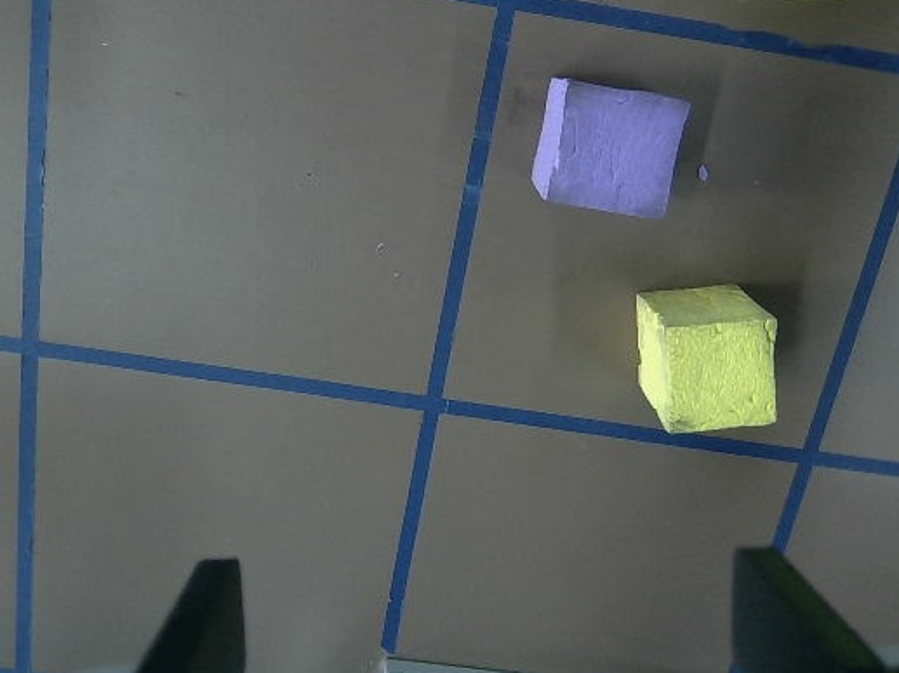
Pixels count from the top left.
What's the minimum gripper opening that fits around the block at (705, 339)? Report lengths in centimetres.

7.2 centimetres

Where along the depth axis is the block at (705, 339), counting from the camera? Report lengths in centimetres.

41.5 centimetres

